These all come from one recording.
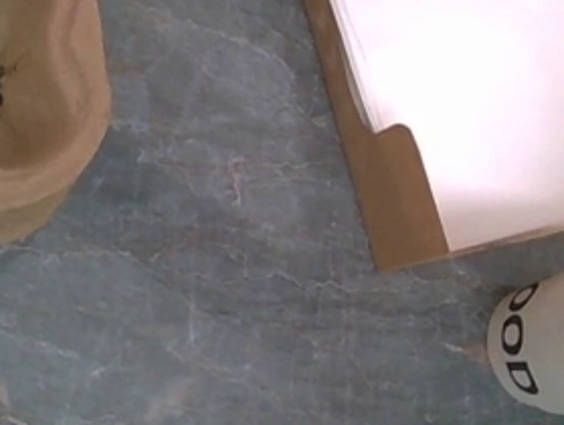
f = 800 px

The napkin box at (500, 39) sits 41.1 centimetres from the camera.
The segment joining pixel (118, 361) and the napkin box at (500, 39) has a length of 25.0 centimetres.
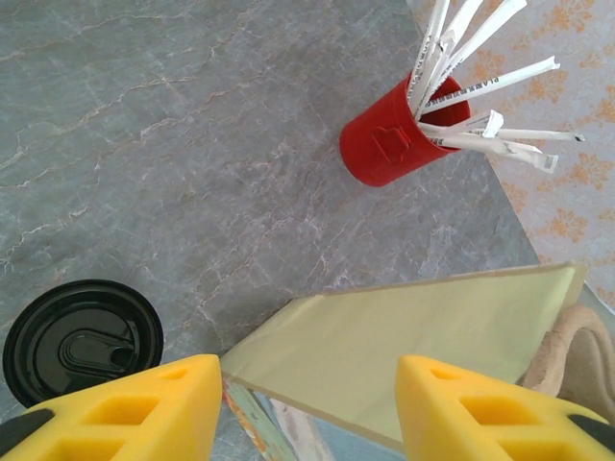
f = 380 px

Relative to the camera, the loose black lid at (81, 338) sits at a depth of 25.4 centimetres.
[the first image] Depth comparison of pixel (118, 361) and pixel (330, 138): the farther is pixel (330, 138).
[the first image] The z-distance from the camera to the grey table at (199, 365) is 34.3 centimetres.
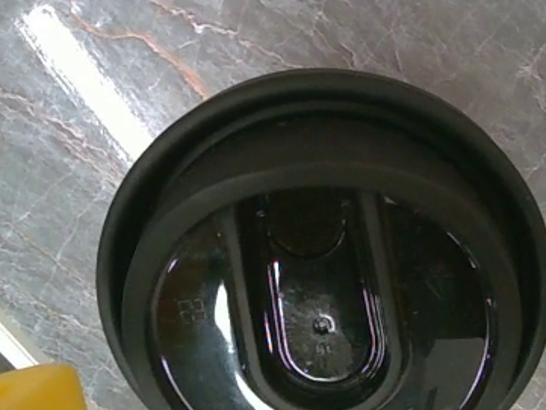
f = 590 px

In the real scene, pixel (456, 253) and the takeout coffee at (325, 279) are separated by 2.4 centimetres, point to point.
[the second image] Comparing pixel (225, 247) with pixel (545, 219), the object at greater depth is pixel (545, 219).
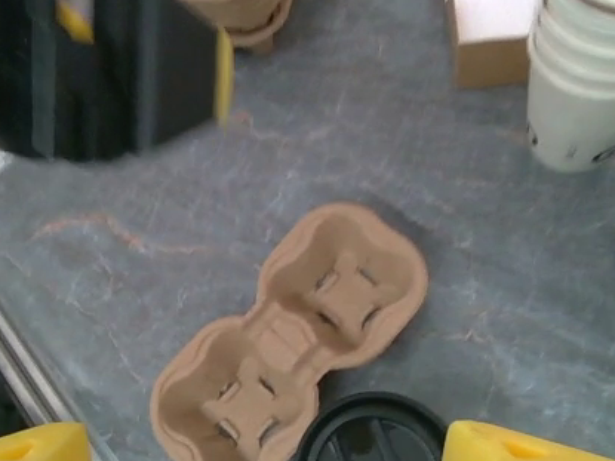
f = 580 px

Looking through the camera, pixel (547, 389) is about 38.5 centimetres away.
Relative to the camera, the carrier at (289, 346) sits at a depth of 38.6 centimetres.
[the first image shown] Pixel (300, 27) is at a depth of 39.8 centimetres.
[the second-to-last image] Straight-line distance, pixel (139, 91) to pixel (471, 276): 13.8 centimetres.
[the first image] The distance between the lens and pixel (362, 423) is 36.9 centimetres.
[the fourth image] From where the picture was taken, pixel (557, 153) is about 42.2 centimetres away.
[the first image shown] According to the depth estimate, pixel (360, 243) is 38.7 centimetres from the camera.
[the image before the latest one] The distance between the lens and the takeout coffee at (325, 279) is 10.8 centimetres.
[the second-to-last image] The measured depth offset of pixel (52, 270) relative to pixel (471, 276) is 12.6 centimetres.
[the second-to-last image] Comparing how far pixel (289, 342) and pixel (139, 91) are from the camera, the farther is pixel (139, 91).
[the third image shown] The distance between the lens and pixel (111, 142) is 21.0 centimetres.
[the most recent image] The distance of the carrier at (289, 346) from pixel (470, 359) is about 12.4 centimetres.
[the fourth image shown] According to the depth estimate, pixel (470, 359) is 40.2 centimetres from the camera.
